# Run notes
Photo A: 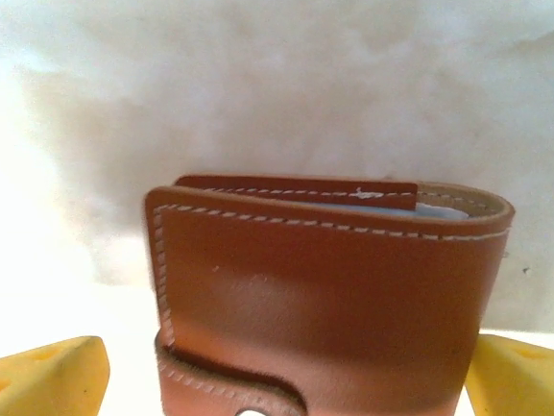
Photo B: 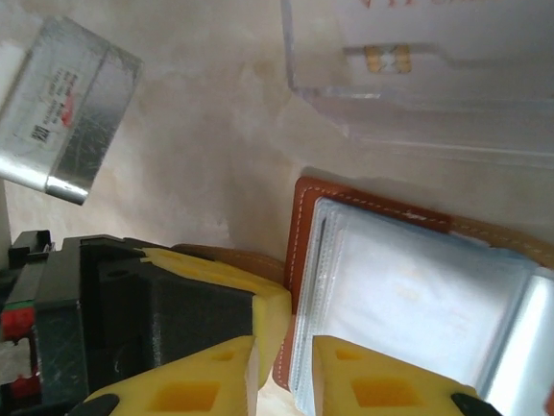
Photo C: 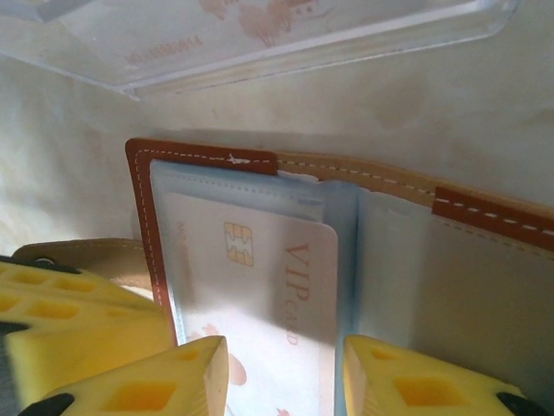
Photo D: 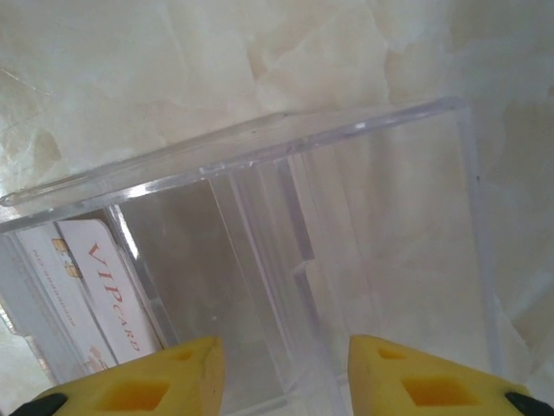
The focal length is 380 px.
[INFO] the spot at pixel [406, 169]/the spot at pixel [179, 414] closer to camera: the spot at pixel [179, 414]
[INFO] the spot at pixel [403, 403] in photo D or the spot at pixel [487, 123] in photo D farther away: the spot at pixel [487, 123] in photo D
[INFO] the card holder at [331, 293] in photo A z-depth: 7.4 cm
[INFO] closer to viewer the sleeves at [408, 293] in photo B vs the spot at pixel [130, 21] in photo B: the sleeves at [408, 293] in photo B
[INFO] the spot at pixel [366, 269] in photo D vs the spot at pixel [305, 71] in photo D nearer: the spot at pixel [305, 71] in photo D
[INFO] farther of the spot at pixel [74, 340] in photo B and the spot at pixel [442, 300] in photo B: the spot at pixel [442, 300] in photo B
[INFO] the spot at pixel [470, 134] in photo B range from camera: 11.2 cm
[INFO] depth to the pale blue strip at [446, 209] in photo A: 8.2 cm
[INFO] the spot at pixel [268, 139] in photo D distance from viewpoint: 12.4 cm
